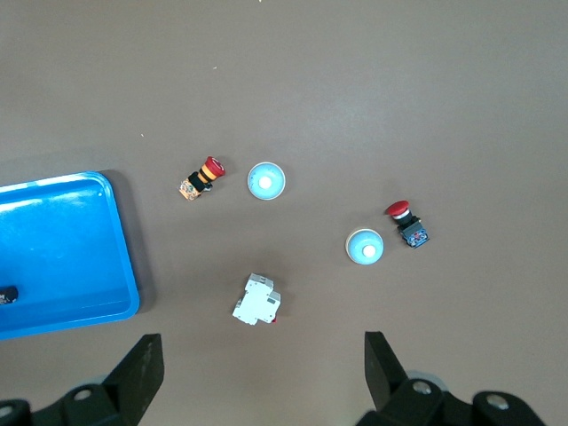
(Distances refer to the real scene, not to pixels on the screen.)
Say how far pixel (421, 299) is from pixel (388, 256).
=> 10.2 centimetres
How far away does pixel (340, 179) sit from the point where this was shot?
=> 59.0 centimetres
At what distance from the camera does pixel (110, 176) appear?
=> 59.2 centimetres
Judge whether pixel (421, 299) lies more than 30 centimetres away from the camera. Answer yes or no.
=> yes
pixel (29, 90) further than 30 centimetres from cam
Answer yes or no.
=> yes
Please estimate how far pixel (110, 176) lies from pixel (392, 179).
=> 48.7 centimetres
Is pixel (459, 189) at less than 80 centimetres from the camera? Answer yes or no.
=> yes
